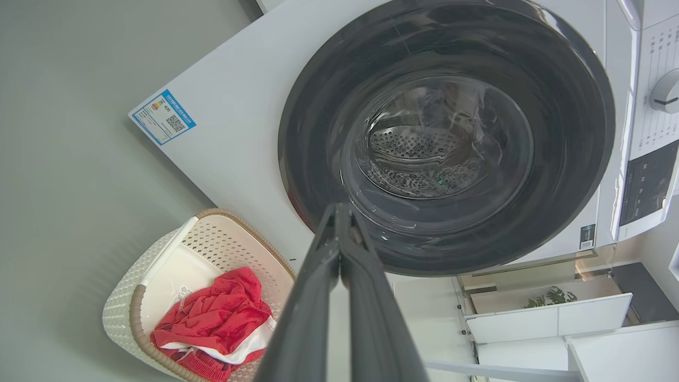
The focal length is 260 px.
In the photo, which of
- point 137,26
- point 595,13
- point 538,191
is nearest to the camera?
point 595,13

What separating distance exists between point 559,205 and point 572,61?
0.706 ft

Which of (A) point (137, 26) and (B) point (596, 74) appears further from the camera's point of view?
(A) point (137, 26)

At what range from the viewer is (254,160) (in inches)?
18.23

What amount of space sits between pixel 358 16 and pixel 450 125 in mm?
204

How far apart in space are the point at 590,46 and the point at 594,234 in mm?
343

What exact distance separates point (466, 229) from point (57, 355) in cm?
65.1

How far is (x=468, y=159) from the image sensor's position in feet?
1.445

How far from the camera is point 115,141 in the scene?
44.7cm

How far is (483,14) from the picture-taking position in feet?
0.940

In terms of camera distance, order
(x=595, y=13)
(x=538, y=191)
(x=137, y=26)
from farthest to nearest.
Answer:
1. (x=137, y=26)
2. (x=538, y=191)
3. (x=595, y=13)

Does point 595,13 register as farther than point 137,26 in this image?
No

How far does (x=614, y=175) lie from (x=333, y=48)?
0.476 m

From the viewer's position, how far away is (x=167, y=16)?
2.090 ft

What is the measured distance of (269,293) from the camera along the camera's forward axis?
1.748ft

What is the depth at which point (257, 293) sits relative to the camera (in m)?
0.507

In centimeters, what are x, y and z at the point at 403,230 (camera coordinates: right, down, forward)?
(13.1, 8.2, 53.5)

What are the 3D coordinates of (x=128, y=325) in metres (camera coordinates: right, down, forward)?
(-0.258, 0.165, 0.301)

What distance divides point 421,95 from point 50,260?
55.1 cm

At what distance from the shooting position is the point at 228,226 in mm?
441

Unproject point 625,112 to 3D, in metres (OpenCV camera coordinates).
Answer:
(0.390, -0.108, 0.340)

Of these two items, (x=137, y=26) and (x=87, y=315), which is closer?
(x=87, y=315)

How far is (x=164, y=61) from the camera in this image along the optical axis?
1.947 ft
